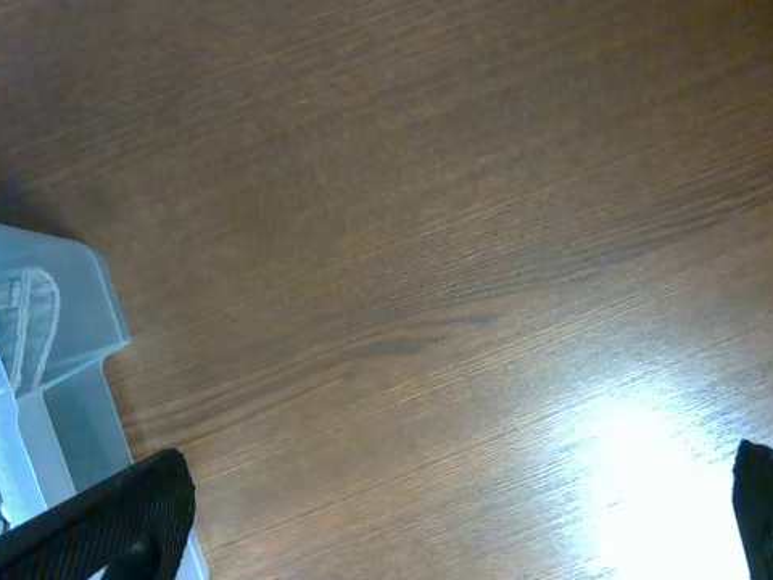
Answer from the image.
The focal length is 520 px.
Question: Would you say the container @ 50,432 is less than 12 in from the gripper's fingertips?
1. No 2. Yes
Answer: 2.

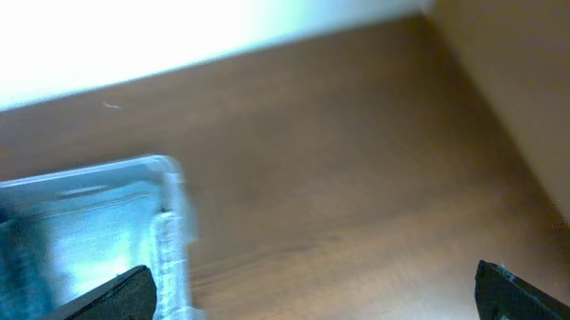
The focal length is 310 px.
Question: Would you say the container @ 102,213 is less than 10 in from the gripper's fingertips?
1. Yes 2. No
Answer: 2.

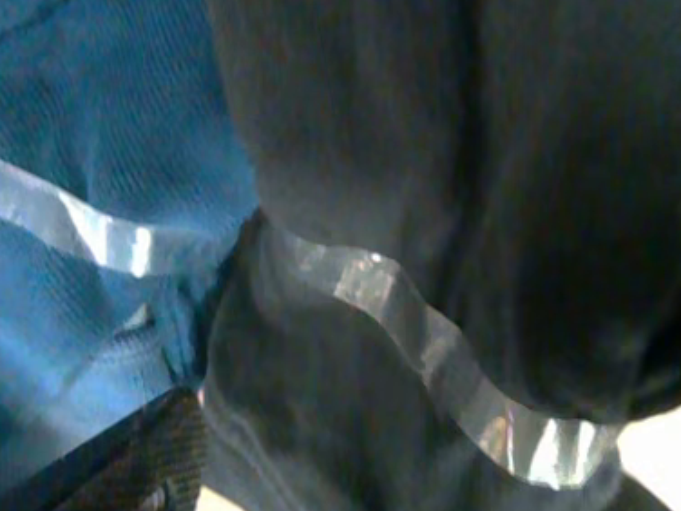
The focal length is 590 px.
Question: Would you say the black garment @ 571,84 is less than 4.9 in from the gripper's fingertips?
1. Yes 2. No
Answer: 1.

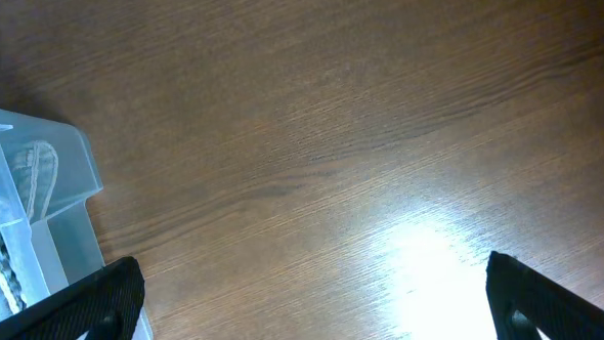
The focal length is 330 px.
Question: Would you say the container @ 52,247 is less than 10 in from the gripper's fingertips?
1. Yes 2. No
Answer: 1.

